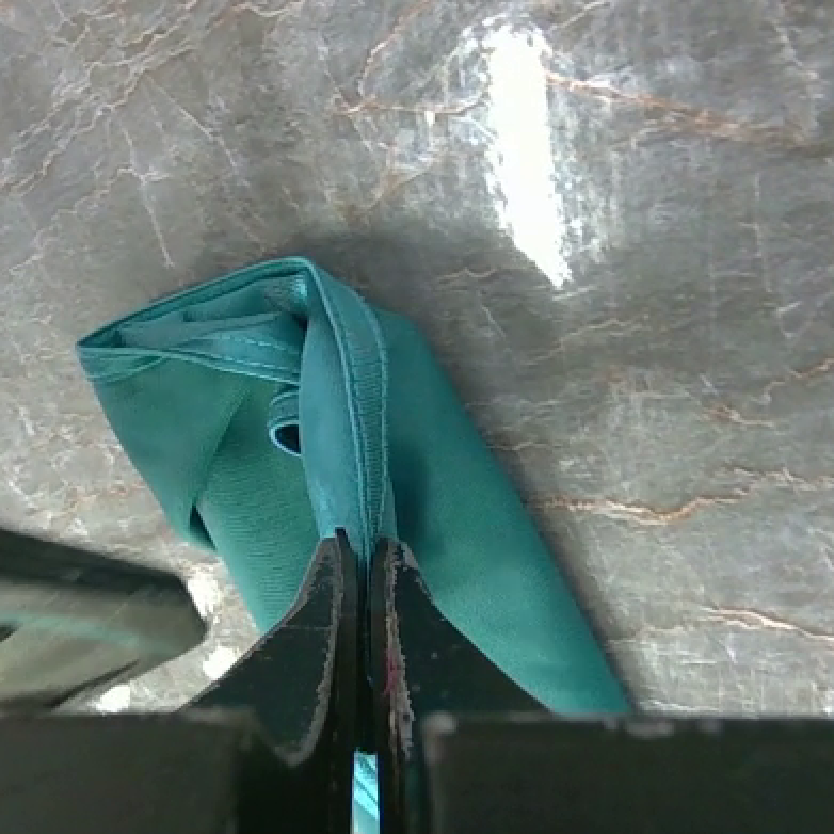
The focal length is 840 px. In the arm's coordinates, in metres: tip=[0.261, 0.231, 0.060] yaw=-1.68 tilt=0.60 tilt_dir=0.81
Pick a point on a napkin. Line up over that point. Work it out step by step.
Napkin: at (436, 493)
Spot straight below the gripper: (455, 460)
Error right in the picture ~ -0.002 m
Error up in the picture ~ -0.008 m
Picture right, in the arm's axes = (cos(yaw), sin(yaw)) = (cos(-1.68), sin(-1.68)) = (-0.109, -0.994)
Picture up, in the arm's axes = (-sin(yaw), cos(yaw)) = (0.994, -0.109)
Move = error right * picture right + error up * picture up = -0.002 * (-0.109, -0.994) + (-0.008) * (0.994, -0.109) = (-0.008, 0.003) m
New position = tip + move = (0.261, 0.231) + (-0.008, 0.003) = (0.253, 0.234) m
Distance to move = sqrt((-0.008)**2 + 0.003**2) = 0.009 m
Lined up already (within 0.02 m)? 0.009 < 0.02, so yes
